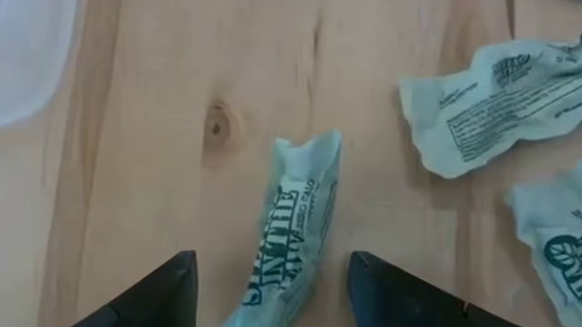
Input: To aim at the crumpled Stevia packet, where should the TCP go, across and up or down in cm? Roughly is fine. Write numbers in words.
Output: right by zero centimetres, up by one centimetre
Input: Depth reading at the crumpled Stevia packet in cm? Roughly is fine. Write numbers in words.
Output: ten centimetres
